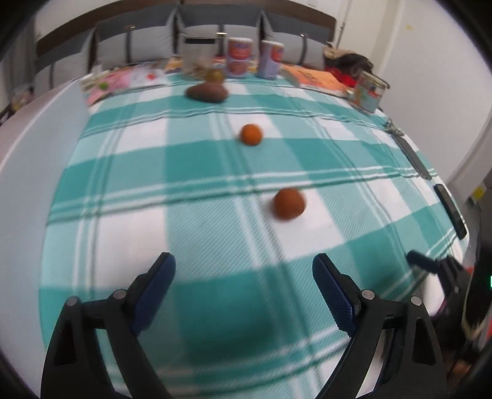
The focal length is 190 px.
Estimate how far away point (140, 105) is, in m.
0.30
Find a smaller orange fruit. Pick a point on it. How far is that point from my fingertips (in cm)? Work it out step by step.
Where the fingertips would meet: pixel (243, 252), depth ~ 13.1 cm
Smaller orange fruit: pixel (251, 135), depth ~ 23.7 cm
Ahead = object depth - fingertip depth = 23.7 - 13.1 = 10.6 cm
Right of the fingertips ~ 1.1 cm
Down from the fingertips ~ -12.3 cm
Distance = sqrt(ahead**2 + right**2 + down**2) = sqrt(10.6**2 + 1.1**2 + (-12.3)**2) = 16.3 cm
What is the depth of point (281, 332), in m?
0.12
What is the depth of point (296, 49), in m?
0.98
